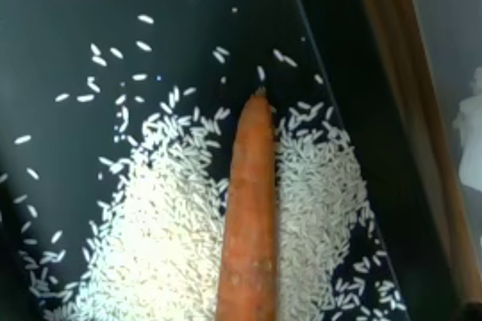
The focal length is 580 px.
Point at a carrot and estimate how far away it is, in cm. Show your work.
Pixel: (249, 268)
Edges: (226, 233), (276, 237)
Apparent size = sqrt((276 - 226)**2 + (237 - 233)**2) = 50 px
True size ~ 2.2 cm
Distance = focal length * true size / apparent size = 580 * 2.2 / 50 = 25.5 cm
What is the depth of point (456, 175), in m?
0.292
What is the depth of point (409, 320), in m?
0.298
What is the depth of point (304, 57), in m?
0.274
